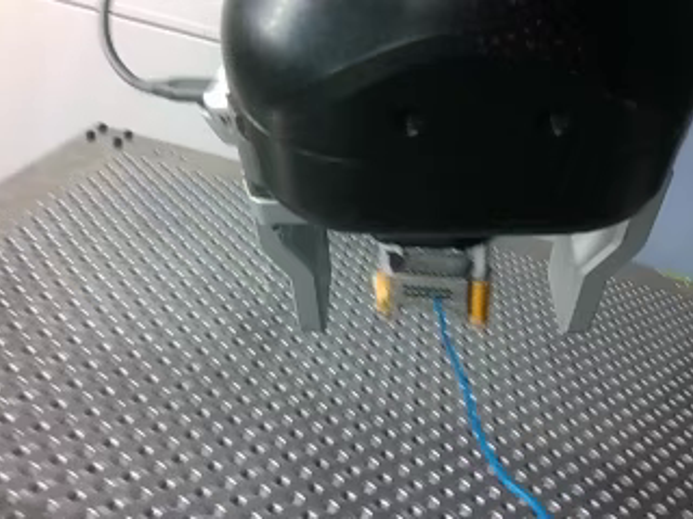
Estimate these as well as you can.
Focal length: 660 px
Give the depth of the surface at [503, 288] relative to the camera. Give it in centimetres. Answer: Around 66.5 centimetres
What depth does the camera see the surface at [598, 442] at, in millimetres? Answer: Around 480 millimetres
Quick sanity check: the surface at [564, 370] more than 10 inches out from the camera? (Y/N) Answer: Y
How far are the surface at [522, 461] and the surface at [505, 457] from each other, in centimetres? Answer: Around 1.2 centimetres
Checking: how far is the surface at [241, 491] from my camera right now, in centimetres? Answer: Around 37.5 centimetres
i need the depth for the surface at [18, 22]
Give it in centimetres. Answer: Around 103.9 centimetres
